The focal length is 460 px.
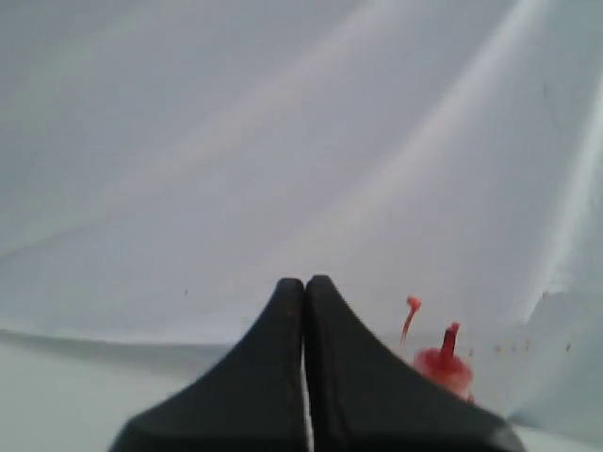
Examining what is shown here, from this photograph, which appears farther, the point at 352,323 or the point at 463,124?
the point at 463,124

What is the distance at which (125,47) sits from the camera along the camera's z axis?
0.574 meters

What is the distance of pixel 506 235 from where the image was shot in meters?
0.678

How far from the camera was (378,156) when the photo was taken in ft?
2.053

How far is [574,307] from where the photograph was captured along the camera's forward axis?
2.329 feet

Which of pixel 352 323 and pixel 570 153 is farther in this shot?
pixel 570 153

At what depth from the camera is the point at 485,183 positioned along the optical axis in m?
0.656

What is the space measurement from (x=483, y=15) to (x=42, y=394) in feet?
2.238

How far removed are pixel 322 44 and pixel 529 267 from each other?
0.441 m

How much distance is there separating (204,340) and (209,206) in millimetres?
194

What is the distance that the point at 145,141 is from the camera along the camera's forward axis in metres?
0.607

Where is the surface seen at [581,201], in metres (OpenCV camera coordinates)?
(0.406, -0.006, 0.675)

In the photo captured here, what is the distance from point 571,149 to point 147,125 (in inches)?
22.85

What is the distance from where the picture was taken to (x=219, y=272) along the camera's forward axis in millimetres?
650

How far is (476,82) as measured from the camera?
611 mm

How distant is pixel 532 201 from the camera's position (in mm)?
670

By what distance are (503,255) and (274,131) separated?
381 mm

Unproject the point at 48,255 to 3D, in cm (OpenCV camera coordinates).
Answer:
(-34.0, 6.8, 63.3)

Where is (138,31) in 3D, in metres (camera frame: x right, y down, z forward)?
(-0.196, -0.212, 0.570)

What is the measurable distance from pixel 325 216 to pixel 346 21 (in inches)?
9.92
